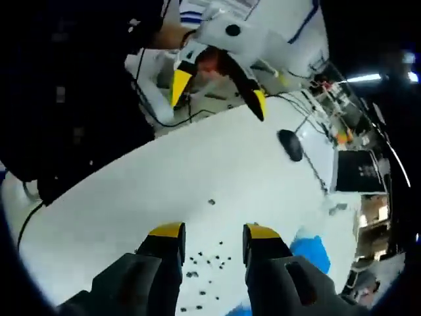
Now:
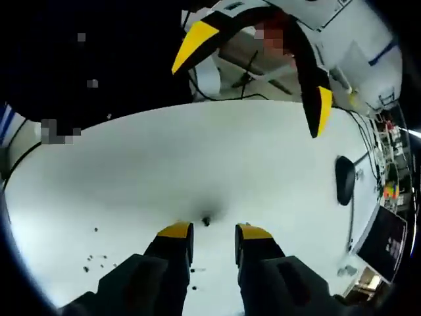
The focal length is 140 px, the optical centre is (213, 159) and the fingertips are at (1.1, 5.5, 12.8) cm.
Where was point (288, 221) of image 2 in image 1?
[260, 192]
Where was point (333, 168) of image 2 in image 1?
[278, 142]
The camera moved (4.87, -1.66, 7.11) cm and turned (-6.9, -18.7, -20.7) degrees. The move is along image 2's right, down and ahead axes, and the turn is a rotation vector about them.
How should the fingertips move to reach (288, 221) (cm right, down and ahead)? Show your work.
Same point in image 1: (260, 192)
Lens distortion: too large to triangulate
Depth by eye ~ 15.4 cm
Right of the camera ~ 10.0 cm
Down from the camera ~ 8.4 cm
Offset = (right, down, depth) - fingertips = (10.0, 8.4, 15.4) - (1.1, 5.5, 12.8) = (8.9, 2.9, 2.6) cm
Between the fingers? no
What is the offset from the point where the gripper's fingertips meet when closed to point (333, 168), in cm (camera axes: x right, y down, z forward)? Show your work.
Same point in image 1: (278, 142)
Lens distortion: too large to triangulate
Depth by eye ~ 19.2 cm
Right of the camera ~ 22.8 cm
Down from the camera ~ 1.9 cm
Offset = (right, down, depth) - fingertips = (22.8, 1.9, 19.2) - (1.1, 5.5, 12.8) = (21.7, -3.6, 6.4) cm
Between the fingers? no
